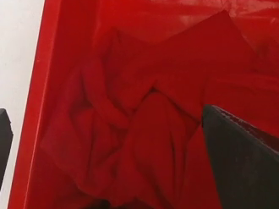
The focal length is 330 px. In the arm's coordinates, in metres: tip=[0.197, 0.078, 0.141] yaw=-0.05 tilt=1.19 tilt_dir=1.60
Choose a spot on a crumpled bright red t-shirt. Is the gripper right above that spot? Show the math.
Crumpled bright red t-shirt: at (167, 113)
Going straight down, the gripper lands at: (130, 134)
Offset right in the image ≈ 0.025 m
Offset up in the image ≈ 0.014 m
Image right, in the arm's axes = (cos(yaw), sin(yaw)) = (cos(-0.05), sin(-0.05)) = (0.999, -0.050)
Image up, in the arm's axes = (-sin(yaw), cos(yaw)) = (0.050, 0.999)
Move = offset right × image right + offset up × image up = 0.025 × (0.999, -0.050) + 0.014 × (0.050, 0.999) = (0.026, 0.013) m
New position = tip + move = (0.197, 0.078) + (0.026, 0.013) = (0.223, 0.091) m
Distance to move = √(0.026² + 0.013²) = 0.029 m
Lined up (within 0.02 m)? 0.029 ≥ 0.02, so no
